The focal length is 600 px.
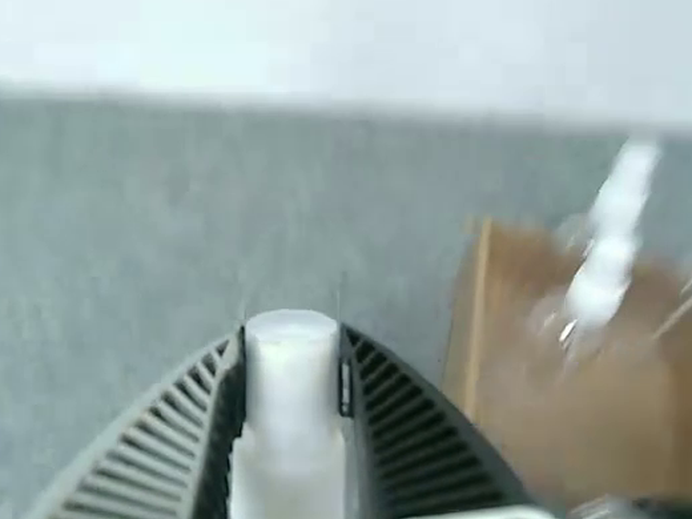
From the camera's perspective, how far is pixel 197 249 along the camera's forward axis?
43.6 centimetres

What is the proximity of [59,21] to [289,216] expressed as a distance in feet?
0.818

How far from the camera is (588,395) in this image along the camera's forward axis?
1.340 feet

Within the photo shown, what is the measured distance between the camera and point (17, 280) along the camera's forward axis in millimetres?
403

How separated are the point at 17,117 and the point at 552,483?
49.8 centimetres

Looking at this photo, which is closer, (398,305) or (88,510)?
(88,510)

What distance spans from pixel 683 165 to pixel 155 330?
493 millimetres

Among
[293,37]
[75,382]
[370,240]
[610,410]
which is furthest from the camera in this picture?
[293,37]

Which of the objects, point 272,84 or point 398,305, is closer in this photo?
point 398,305

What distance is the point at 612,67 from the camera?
54.5 centimetres

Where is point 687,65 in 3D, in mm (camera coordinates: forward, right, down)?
(545, 300, -170)

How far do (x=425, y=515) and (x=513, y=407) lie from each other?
333 millimetres

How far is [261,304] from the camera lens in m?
0.413

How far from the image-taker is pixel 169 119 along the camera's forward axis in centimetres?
52.7

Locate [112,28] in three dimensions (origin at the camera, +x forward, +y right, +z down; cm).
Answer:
(49.8, -19.2, -19.0)

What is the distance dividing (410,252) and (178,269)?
0.565ft

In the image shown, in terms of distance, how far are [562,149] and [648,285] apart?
15.9 centimetres

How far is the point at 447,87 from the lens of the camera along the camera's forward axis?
21.78 inches

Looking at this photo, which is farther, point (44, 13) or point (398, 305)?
point (44, 13)

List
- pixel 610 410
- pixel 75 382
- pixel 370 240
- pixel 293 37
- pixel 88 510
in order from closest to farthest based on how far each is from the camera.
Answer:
1. pixel 88 510
2. pixel 75 382
3. pixel 610 410
4. pixel 370 240
5. pixel 293 37

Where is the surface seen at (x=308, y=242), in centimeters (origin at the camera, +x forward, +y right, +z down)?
(45.2, -2.9, -1.3)

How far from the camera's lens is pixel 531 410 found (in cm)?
39.5

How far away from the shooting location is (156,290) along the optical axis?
41.0cm
